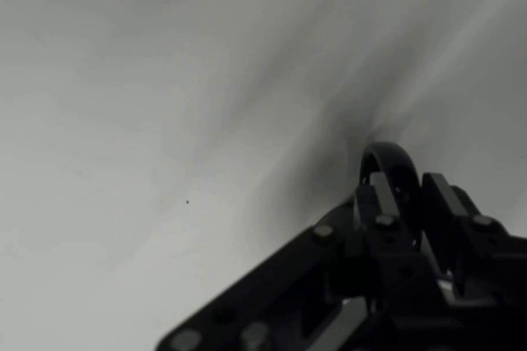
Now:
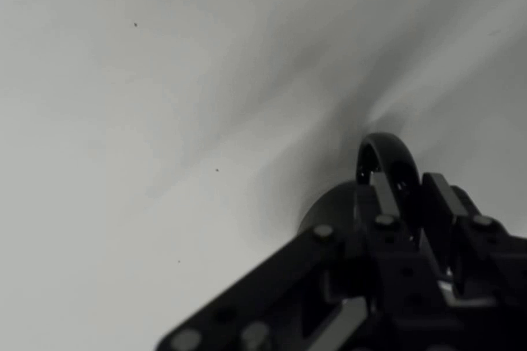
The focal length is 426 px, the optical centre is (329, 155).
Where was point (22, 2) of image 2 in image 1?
[82, 199]
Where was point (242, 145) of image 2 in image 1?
hidden
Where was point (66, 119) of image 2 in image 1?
[131, 297]
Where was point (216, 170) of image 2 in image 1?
hidden
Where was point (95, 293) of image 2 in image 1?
out of view
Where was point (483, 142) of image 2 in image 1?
out of view
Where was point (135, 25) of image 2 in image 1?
[187, 203]
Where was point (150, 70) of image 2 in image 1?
[205, 241]
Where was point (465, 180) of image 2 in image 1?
hidden
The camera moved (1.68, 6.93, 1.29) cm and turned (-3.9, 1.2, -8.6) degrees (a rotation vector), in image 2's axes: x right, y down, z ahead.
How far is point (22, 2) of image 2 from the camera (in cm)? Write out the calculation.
Same point in image 1: (82, 199)
Lens distortion: small
Without the rotation = (82, 199) rotated by (3.9, -1.2, 8.6) degrees = (69, 132)
Shift in y = 132 - 2 = 130 px
Pixels from centre = 132 - 155 = -23 px
Depth = (focal length × move down - pixels from centre × move ahead) / shift = (426 × 6.93 - (-23) × 1.29) / 130 = (2952.18 - (-29.67)) / 130 = 2981.85 / 130 = 22.9 cm
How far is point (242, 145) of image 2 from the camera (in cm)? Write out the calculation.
Same point in image 1: hidden, so can't triangulate
Estimated depth ≈ 25.0 cm
